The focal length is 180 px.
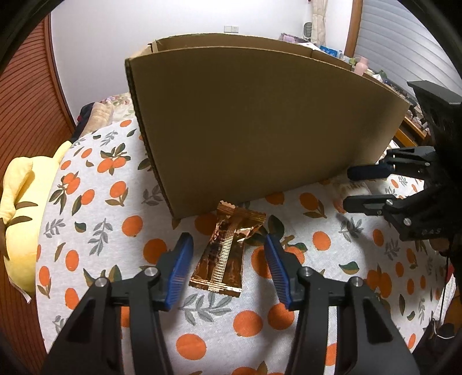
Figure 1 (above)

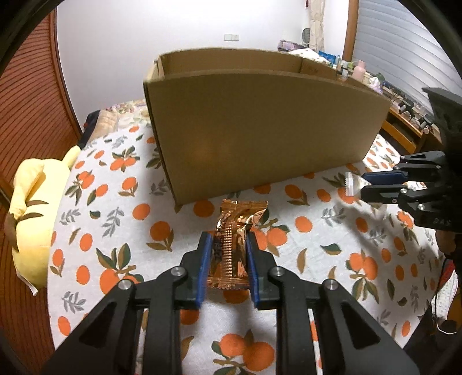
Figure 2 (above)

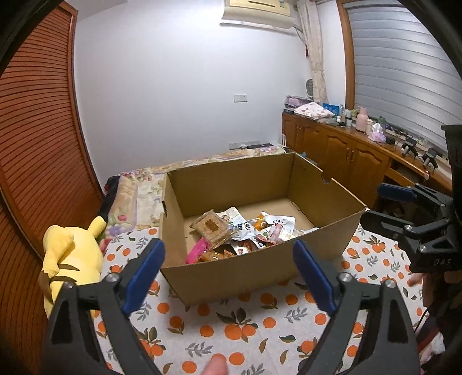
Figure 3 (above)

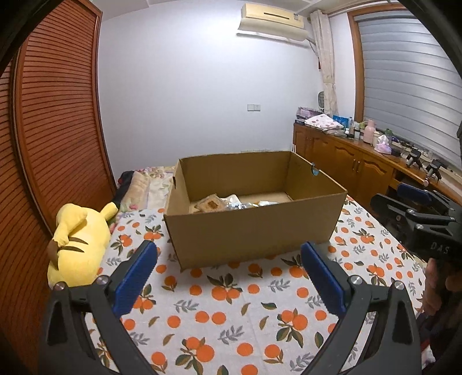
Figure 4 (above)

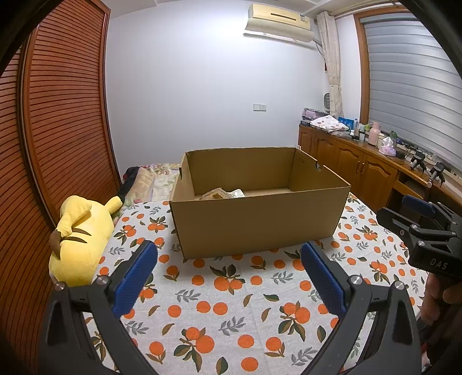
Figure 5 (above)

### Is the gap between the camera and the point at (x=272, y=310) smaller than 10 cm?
no

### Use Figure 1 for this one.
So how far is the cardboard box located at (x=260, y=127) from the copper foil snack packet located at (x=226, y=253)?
The distance is about 7.9 cm.

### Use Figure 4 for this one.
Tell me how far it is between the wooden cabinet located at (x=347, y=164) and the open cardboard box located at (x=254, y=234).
My estimate is 155.9 cm.

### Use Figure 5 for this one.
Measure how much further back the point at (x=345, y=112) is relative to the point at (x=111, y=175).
63.1 cm, approximately.

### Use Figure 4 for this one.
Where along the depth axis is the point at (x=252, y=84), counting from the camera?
Estimated at 181.7 cm.

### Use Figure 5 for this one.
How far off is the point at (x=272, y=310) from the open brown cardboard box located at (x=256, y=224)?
roughly 13.3 cm

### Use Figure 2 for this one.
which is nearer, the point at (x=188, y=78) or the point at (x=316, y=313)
The point at (x=316, y=313) is in front.

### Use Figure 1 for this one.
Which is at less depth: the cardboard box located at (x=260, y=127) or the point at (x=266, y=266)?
Looks like the cardboard box located at (x=260, y=127).

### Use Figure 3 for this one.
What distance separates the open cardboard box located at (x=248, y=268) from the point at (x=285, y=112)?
Somewhere around 223.5 cm.

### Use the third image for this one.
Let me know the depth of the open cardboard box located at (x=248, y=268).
Somewhere near 19.3 cm.

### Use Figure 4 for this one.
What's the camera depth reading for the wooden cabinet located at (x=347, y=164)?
It's about 137.4 cm away.

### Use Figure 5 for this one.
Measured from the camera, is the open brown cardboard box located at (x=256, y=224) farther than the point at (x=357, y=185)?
no

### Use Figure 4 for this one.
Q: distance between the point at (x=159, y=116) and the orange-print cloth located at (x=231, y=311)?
204.6 cm

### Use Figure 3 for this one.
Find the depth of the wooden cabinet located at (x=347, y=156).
That's 129.3 cm.

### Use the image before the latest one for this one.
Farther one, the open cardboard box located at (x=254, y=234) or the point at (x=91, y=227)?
I think the point at (x=91, y=227).

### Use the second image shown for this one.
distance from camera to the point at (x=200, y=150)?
Estimated at 12.9 cm.

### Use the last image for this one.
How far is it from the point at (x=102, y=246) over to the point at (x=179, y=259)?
About 35.5 cm, straight-line.

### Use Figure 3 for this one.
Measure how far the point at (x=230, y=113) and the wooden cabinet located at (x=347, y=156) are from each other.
~134.5 cm

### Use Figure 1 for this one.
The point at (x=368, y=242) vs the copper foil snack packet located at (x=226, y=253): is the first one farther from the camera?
yes

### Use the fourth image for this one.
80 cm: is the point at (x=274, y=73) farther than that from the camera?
yes

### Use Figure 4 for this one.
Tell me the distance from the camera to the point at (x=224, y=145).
Around 213.2 cm.

